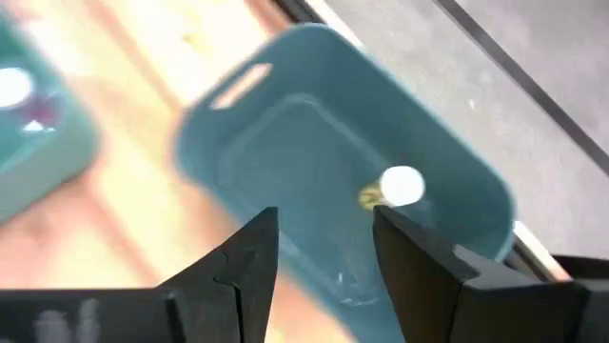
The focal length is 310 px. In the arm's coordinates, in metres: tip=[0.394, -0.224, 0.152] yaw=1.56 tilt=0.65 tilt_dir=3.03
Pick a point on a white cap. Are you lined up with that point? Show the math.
White cap: pixel (402, 182)
Going straight down, the gripper lands at: (302, 243)
Error right in the picture ≈ 0.063 m
Error up in the picture ≈ 0.036 m
Picture right, in the arm's axes = (cos(yaw), sin(yaw)) = (cos(1.56), sin(1.56)) = (0.011, 1.000)
Picture up, in the arm's axes = (-sin(yaw), cos(yaw)) = (-1.000, 0.011)
Move = error right × picture right + error up × picture up = 0.063 × (0.011, 1.000) + 0.036 × (-1.000, 0.011) = (-0.035, 0.063) m
New position = tip + move = (0.394, -0.224) + (-0.035, 0.063) = (0.359, -0.161) m
Distance to move = √((-0.035)² + 0.063²) = 0.072 m
Lined up (within 0.02 m)? 0.072 ≥ 0.02, so no
